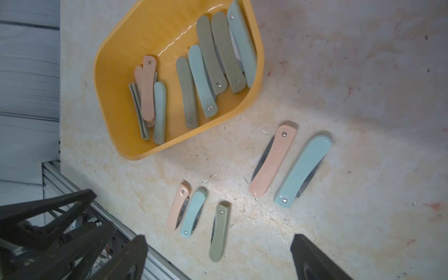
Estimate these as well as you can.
The approach-axis offset between the TCP and the pale blue knife near (301,174) is 9.6 centimeters.
To line the gripper up with the pale blue knife near (301,174), it needs to move 9.6 centimeters right.
